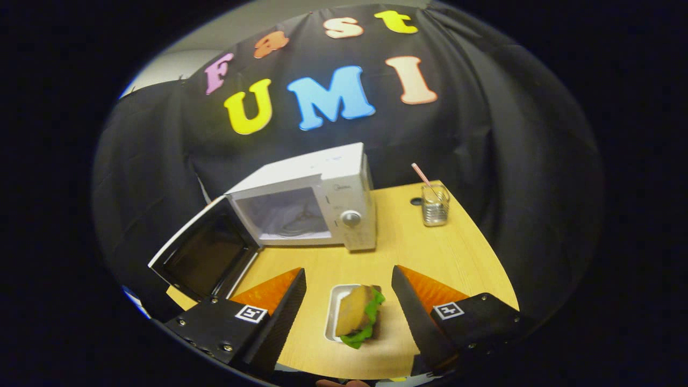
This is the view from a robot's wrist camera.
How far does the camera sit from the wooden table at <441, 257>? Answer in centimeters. 36.4cm or so.
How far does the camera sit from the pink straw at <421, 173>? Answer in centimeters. 49.4cm or so.
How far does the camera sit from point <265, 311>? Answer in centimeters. 6.4cm or so.
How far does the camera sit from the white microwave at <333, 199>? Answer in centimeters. 36.2cm or so.
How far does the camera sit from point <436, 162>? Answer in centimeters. 71.3cm or so.
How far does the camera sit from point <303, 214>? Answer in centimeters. 59.7cm or so.
